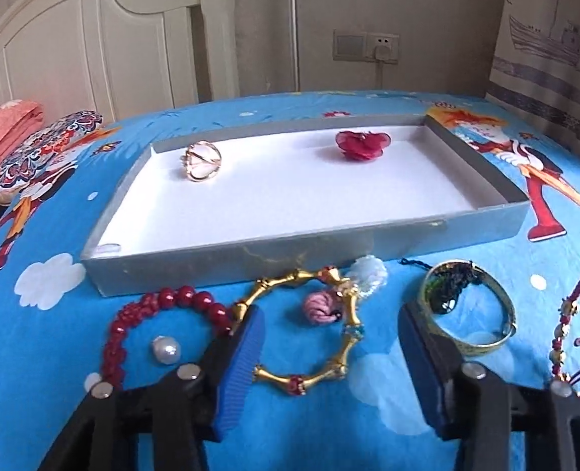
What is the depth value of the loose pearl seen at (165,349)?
~13.2cm
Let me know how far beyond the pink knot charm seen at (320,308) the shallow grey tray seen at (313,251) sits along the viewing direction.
~2.7cm
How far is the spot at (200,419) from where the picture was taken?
~6.6cm
